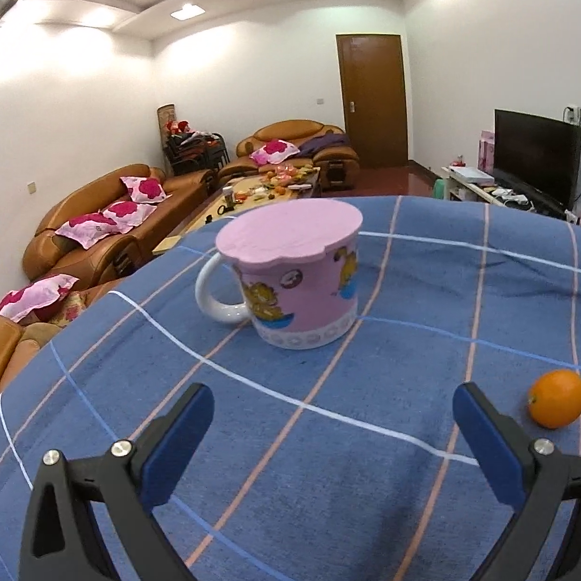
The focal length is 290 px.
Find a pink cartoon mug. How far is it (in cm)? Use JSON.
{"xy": [292, 255], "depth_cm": 15.9}
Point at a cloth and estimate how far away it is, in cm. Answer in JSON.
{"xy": [318, 143], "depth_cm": 303.0}
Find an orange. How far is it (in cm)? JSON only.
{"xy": [556, 401], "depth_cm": 12.1}
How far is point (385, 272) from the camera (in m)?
0.263
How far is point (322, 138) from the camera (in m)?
3.057
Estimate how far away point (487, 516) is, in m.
0.100
